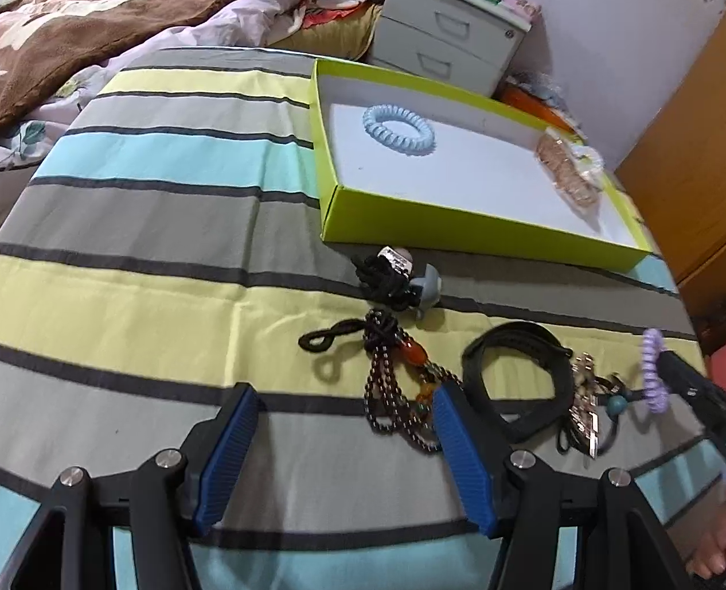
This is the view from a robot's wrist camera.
Which is at less depth: pixel [155, 415] or pixel [381, 280]?
Answer: Comparing pixel [155, 415] with pixel [381, 280], the nearer to the camera is pixel [155, 415].
Which is at less depth: pixel [491, 554] or pixel [512, 67]?
Answer: Comparing pixel [491, 554] with pixel [512, 67], the nearer to the camera is pixel [491, 554].
Which is at less depth: pixel [556, 272] or pixel [474, 383]?
Answer: Comparing pixel [556, 272] with pixel [474, 383], the nearer to the camera is pixel [474, 383].
